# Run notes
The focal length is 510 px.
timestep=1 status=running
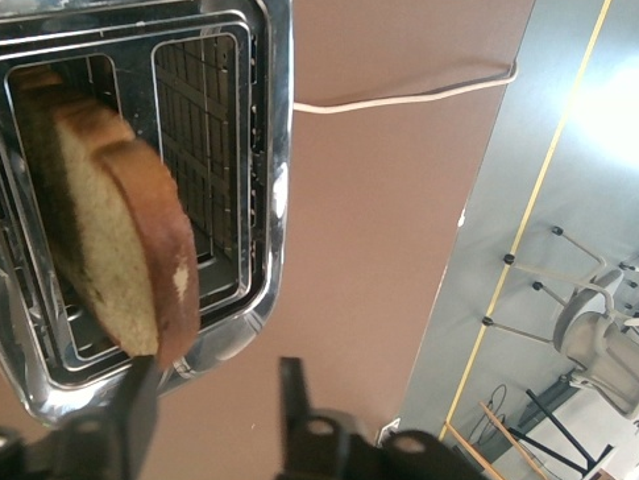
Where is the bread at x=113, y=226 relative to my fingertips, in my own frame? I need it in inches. 1.5 in to the left; 1.9 in up; 0.9 in forward.
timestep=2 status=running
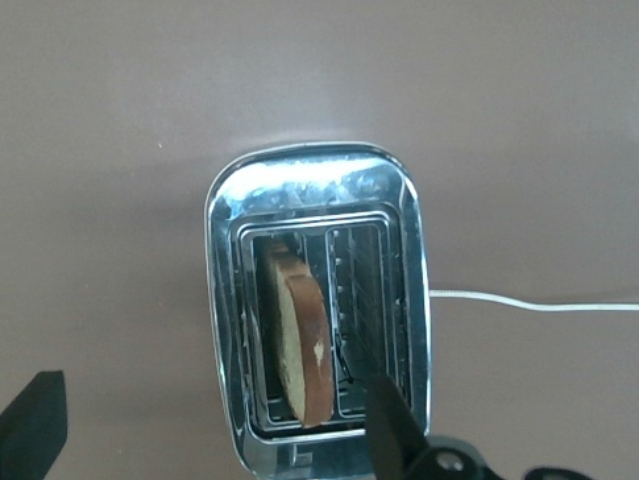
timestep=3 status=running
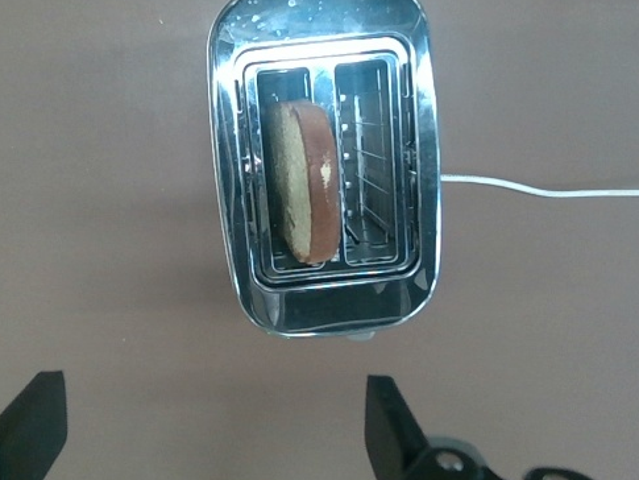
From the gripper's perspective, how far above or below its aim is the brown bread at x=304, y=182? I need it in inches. 2.1 in up.
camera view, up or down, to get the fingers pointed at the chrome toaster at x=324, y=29 Up.
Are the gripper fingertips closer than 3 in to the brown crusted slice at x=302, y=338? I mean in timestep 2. No.
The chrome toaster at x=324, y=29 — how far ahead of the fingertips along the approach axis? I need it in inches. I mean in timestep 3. 7.4 in.
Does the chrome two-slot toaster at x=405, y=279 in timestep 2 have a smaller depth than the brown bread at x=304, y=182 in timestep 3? No.
